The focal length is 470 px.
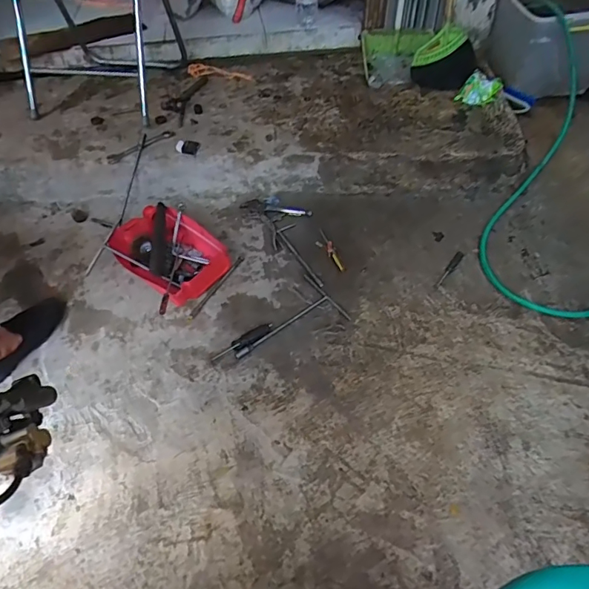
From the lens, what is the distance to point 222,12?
1.84 m

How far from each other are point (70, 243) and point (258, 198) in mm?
582

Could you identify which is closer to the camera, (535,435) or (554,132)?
(535,435)

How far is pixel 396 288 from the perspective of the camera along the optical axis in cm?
128.8

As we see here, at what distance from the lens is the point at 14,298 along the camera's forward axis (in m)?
1.30

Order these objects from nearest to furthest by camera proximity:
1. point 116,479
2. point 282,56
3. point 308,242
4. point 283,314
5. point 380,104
point 116,479 < point 283,314 < point 308,242 < point 380,104 < point 282,56

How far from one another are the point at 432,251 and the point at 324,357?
46.4 cm

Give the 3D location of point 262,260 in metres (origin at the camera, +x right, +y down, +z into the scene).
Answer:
(-0.091, -0.099, 1.368)

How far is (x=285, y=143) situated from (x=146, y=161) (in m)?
0.42

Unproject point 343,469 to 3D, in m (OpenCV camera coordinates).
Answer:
(0.105, 0.380, 1.028)

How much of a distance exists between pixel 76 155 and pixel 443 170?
1113 mm

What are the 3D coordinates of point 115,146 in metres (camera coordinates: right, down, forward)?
(-0.558, -0.461, 1.477)

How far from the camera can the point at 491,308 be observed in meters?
1.26

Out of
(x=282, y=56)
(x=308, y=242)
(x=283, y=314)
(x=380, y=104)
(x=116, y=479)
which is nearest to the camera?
(x=116, y=479)

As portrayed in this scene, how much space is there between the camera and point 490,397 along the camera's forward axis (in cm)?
112.3

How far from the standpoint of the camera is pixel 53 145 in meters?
1.46

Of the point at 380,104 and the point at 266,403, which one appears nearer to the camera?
the point at 266,403

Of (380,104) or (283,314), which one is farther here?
(380,104)

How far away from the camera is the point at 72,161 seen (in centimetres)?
143.0

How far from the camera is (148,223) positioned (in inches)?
54.01

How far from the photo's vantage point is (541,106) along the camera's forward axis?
1.69 m

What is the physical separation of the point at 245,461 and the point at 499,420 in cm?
58.4

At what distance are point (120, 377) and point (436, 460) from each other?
2.513 ft
